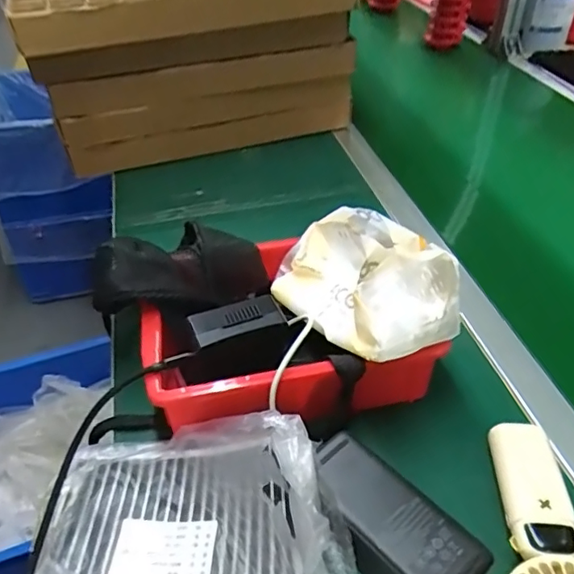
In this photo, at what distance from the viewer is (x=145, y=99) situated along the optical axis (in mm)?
751

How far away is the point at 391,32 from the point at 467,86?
59.2 centimetres

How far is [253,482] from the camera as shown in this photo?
379 mm

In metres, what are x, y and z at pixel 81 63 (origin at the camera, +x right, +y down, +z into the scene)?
(-0.252, -0.275, 0.672)

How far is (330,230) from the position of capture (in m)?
0.512

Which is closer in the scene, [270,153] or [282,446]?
[282,446]

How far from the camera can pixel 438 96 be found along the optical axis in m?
1.513

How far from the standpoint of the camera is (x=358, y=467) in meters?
0.381

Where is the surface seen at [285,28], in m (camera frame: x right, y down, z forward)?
(-0.002, -0.418, 0.884)

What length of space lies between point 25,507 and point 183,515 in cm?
71.0

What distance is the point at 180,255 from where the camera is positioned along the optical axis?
52.1 cm

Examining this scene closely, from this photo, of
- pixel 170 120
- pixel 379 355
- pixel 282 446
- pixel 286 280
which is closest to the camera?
pixel 282 446

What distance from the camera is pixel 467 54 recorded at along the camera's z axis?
1368 mm

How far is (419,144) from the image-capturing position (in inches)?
63.76

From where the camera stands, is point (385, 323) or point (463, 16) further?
point (463, 16)

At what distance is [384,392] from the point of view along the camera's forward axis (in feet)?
1.511

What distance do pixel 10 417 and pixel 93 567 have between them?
0.909 m

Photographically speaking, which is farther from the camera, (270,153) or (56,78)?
(270,153)

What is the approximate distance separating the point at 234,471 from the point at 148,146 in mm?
567

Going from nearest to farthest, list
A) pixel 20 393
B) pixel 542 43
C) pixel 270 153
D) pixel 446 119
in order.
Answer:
pixel 270 153 < pixel 20 393 < pixel 542 43 < pixel 446 119

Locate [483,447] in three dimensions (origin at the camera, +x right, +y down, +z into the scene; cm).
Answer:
(15.7, 12.8, 43.8)

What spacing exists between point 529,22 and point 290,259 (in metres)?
1.094

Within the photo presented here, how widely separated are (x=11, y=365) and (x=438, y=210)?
1.153m
